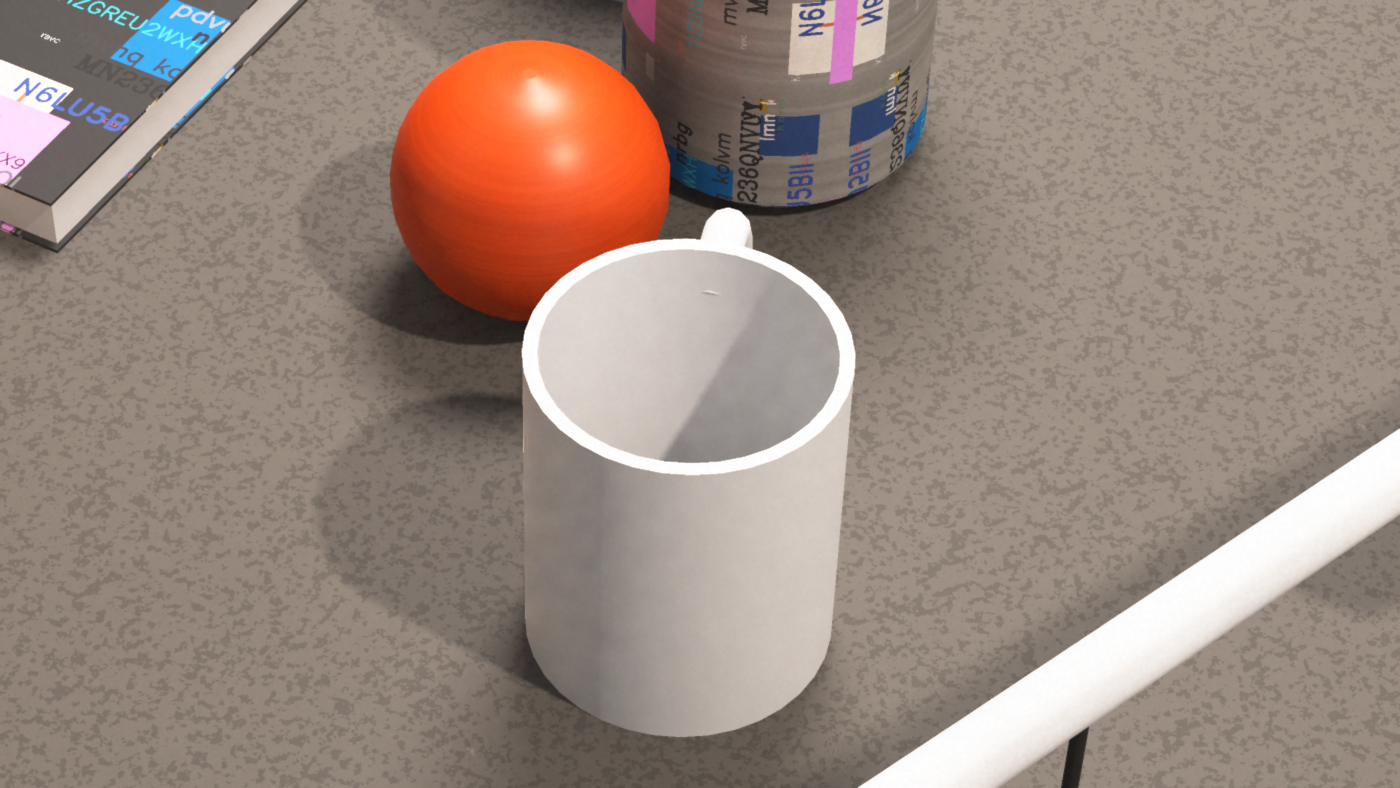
The straight-line distance between the ball at 525,173 and point 508,460 is 6.8 centimeters.
Measured from the camera, the closer of point 752,689 and point 983,745 is point 983,745.
Point 830,135 is at a depth of 83.6 centimeters.
In this image, the depth of the ball at 525,173 is roughly 77.9 centimeters.
From the viewpoint of this photo, the mug at 684,546 is 69.4 centimeters away.
From the lens, point 1176,409 is about 81.2 centimeters away.
The scene depth at point 767,239 is 85.0 centimeters.
The mug at 684,546 and point 983,745 sit about 21.9 centimeters from each other.
